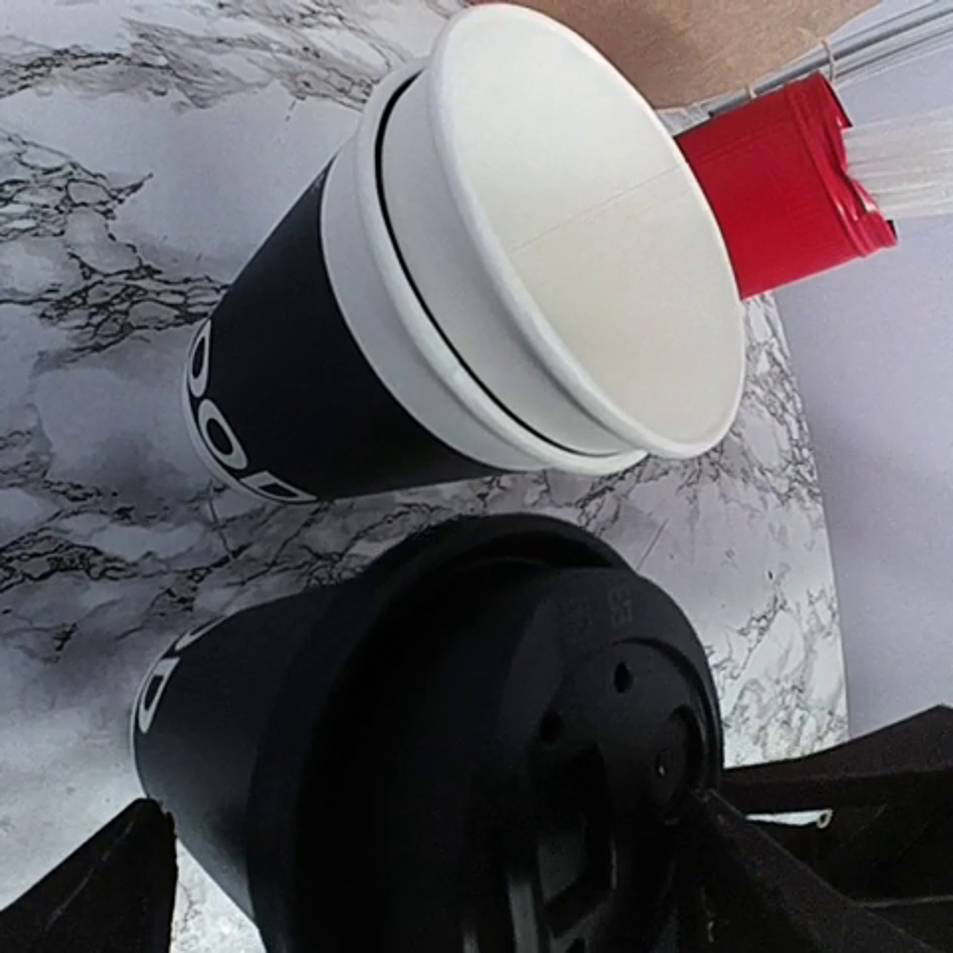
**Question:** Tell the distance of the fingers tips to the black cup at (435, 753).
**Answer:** 33 mm.

